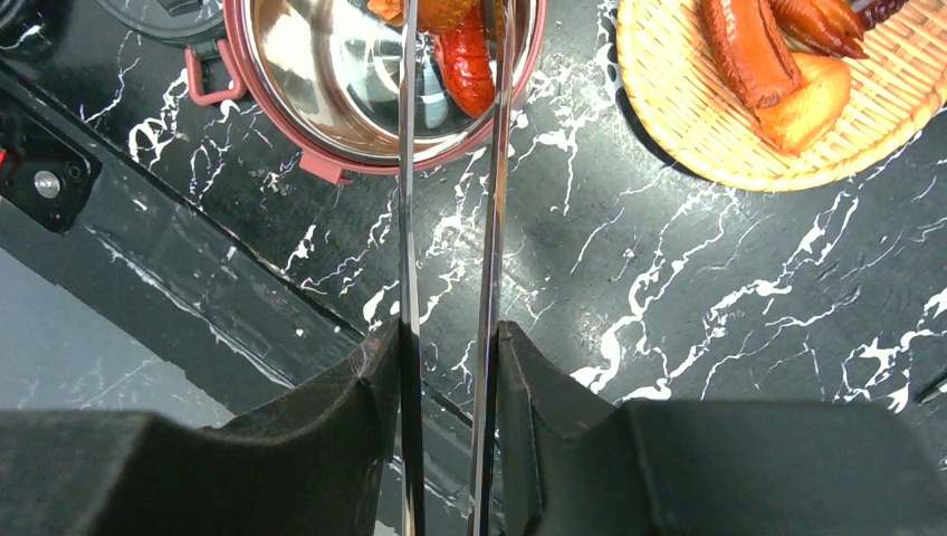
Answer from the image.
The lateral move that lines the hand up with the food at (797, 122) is 179mm to the right.
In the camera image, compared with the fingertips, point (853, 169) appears higher.
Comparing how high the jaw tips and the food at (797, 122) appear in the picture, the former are lower.
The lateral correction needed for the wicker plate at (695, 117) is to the right.
